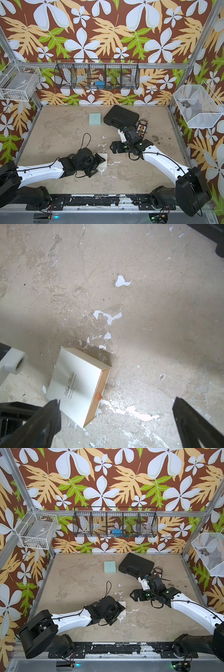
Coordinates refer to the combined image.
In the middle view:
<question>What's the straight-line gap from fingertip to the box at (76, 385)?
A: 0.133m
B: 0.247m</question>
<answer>A</answer>
